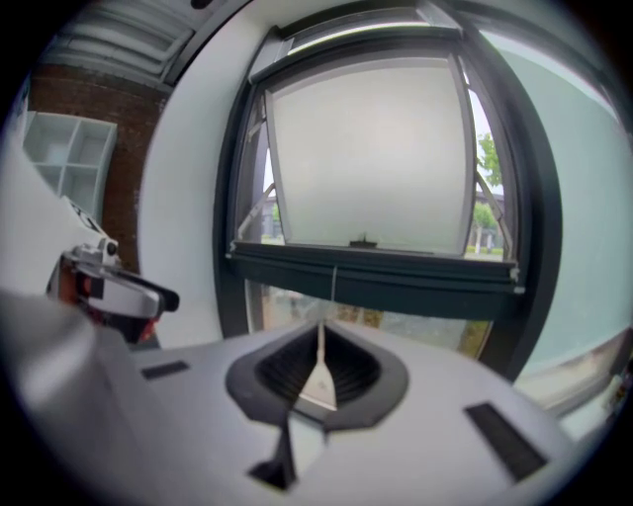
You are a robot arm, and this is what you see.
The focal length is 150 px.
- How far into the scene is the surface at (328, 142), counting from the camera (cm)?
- About 52.2 cm.
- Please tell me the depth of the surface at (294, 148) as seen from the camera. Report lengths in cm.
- 58.8 cm.
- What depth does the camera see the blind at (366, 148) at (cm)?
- Its depth is about 47.9 cm.
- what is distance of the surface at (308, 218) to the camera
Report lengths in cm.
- Approximately 70.1 cm.
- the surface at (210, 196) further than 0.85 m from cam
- No
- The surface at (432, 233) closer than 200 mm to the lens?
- No
